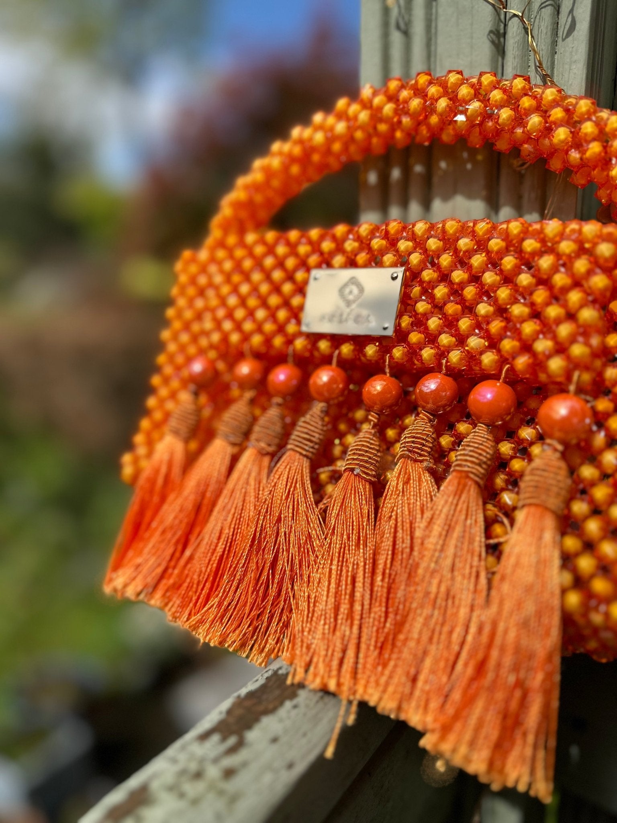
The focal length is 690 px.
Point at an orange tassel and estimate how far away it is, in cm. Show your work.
Pixel: (515, 652)
Opposite edges: (493, 787), (552, 447)
Span in pixels = √((552 − 493)² + (787 − 447)²) = 345 px
Real span ≈ 8.5 cm
Distance from the camera = focal length × real span ÷ span in pixels = 690 × 8.5 ÷ 345 = 17.0 cm
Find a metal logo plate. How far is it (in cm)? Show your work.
Pixel: (352, 301)
Opposite edges: (304, 307), (400, 295)
Span in pixels = √((400 − 304)² + (307 − 295)²) = 97 px
Real span ≈ 3.2 cm
Distance from the camera = focal length × real span ÷ span in pixels = 690 × 3.2 ÷ 97 = 22.8 cm
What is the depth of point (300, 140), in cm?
26.2
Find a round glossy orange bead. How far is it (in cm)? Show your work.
Pixel: (564, 418)
Opposite edges: (538, 413), (591, 423)
Span in pixels = √((591 − 538)² + (423 − 413)²) = 54 px
Real span ≈ 1.4 cm
Distance from the camera = focal length × real span ÷ span in pixels = 690 × 1.4 ÷ 54 = 17.9 cm
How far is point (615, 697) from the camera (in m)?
0.228
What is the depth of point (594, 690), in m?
0.231
